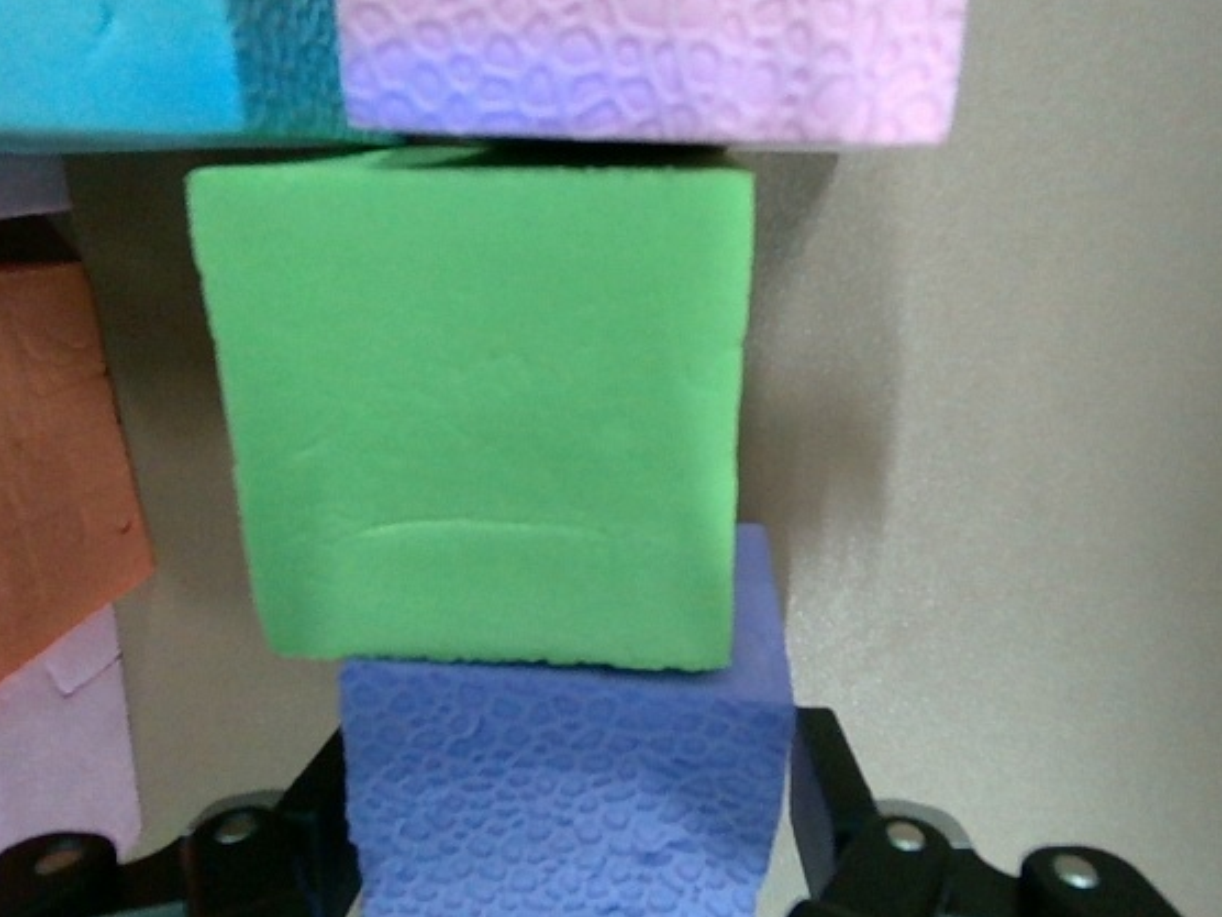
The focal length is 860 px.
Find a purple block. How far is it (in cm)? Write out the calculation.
Location: (568, 794)
Endpoints: (347, 768), (790, 740)
Apparent size = sqrt((790 - 347)**2 + (768 - 740)**2) = 444 px
Real size ~ 5.7 cm
Distance from the camera = focal length * real size / apparent size = 860 * 5.7 / 444 = 11.0 cm
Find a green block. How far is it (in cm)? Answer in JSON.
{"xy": [467, 410], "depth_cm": 9.2}
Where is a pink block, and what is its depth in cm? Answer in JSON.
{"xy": [645, 16], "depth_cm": 7.5}
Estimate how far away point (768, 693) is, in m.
0.106
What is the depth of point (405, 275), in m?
0.086
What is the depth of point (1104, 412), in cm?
15.2
